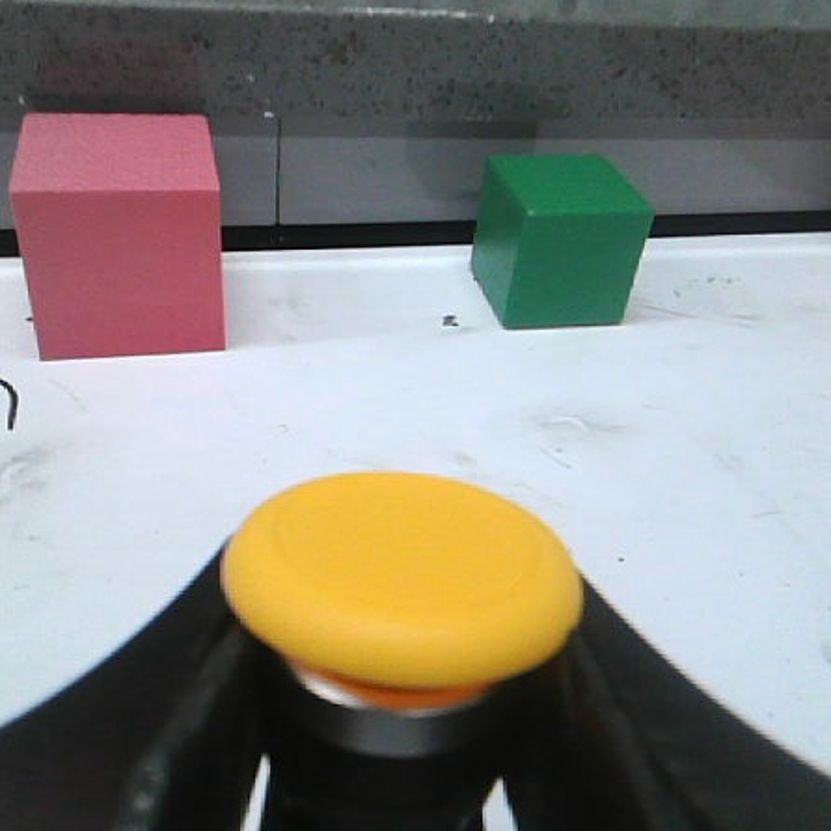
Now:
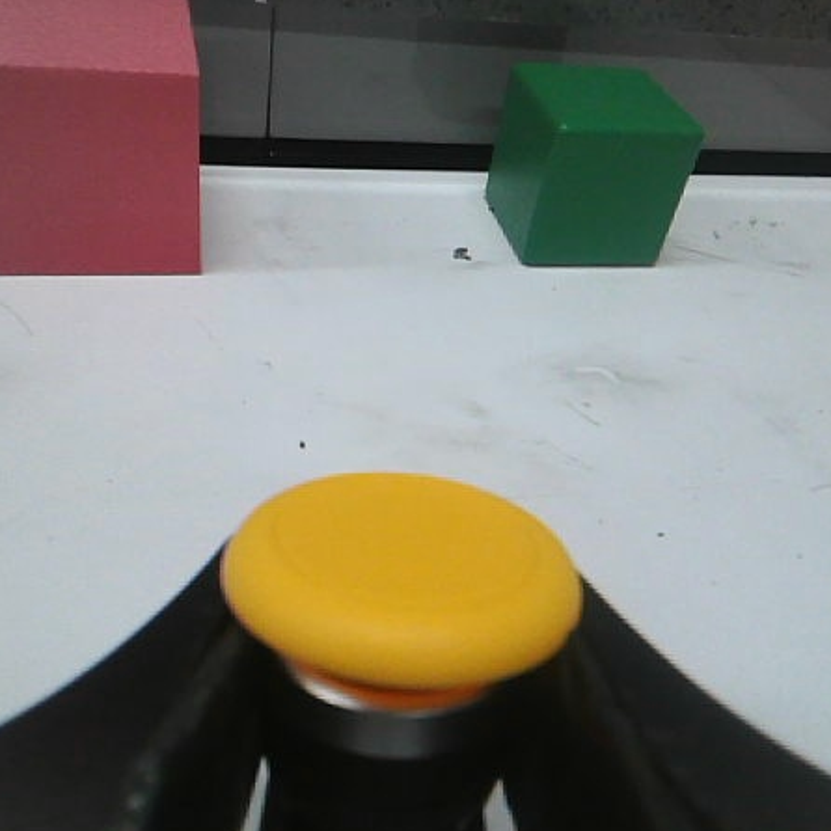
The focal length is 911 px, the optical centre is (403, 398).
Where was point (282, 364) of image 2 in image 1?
[296, 426]
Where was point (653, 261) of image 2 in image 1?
[619, 320]
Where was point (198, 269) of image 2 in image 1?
[223, 346]
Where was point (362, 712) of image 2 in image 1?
moved
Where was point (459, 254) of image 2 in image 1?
[447, 321]
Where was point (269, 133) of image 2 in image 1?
[278, 221]
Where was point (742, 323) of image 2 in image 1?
[698, 372]
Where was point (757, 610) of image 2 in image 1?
[702, 620]
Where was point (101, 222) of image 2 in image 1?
[139, 312]
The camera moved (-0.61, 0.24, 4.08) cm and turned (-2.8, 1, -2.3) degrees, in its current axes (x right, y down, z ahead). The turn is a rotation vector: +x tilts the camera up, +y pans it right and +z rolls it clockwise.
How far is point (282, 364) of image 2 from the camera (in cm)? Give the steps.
In image 1: (296, 426)
Lens distortion: small
Without the rotation = (296, 426) rotated by (2.8, -1, 2.3) degrees = (280, 377)
Disparity in y = 377 - 364 = 13 px
Pixels from centre = 377 - 398 = -21 px
Depth = (focal length * move down - pixels from centre * move ahead) / disparity = (911 * 0.24 - (-21) * 4.08) / 13 = (218.64 - (-85.68)) / 13 = 304.32 / 13 = 23.4 cm
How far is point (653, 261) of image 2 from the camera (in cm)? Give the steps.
In image 1: (619, 320)
Lens distortion: small
Without the rotation = (619, 320) rotated by (2.8, -1, 2.3) degrees = (607, 284)
Disparity in x = 607 - 653 = -46 px
Pixels from centre = 607 - 403 = 204 px
Depth = (focal length * move right - pixels from centre * move ahead) / disparity = (911 * (-0.61) - 204 * 4.08) / (-46) = (-555.71 - 832.32) / (-46) = -1388.03 / (-46) = 30.2 cm
